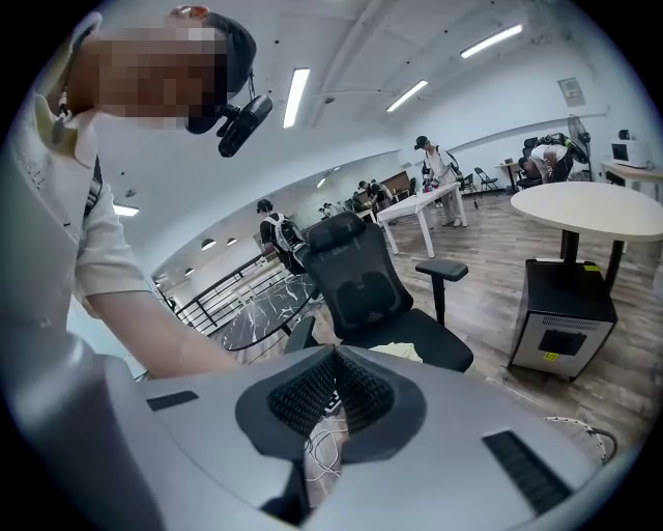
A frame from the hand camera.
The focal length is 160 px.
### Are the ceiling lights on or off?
Switched on

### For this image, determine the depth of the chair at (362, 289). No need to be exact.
Somewhere near 89 cm.

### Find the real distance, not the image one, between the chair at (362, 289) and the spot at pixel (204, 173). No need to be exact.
It comes to 454 cm.

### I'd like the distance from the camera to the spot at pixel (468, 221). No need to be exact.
251 cm from the camera.

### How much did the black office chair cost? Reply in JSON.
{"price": null, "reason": "The photo can't show what the chair cost."}

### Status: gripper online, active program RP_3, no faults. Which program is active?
The active program is RP_3.

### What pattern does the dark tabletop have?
The dark tabletop has a marble-like pattern of pale veins.

